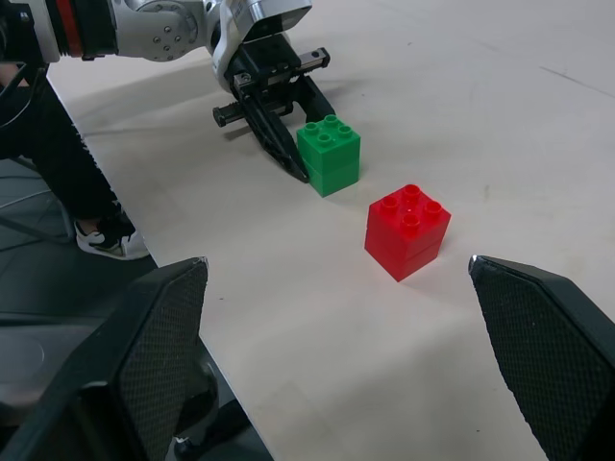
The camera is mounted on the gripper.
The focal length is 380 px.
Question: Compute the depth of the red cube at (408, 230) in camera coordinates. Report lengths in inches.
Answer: About 7.4 inches

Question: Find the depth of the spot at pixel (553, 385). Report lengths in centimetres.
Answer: About 6.9 centimetres

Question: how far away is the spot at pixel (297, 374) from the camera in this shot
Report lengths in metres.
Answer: About 0.179 metres

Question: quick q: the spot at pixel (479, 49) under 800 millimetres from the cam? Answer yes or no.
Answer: Yes

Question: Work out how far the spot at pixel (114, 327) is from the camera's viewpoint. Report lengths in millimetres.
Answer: About 64 millimetres

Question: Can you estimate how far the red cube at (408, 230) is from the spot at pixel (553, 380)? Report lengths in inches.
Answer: About 4.8 inches

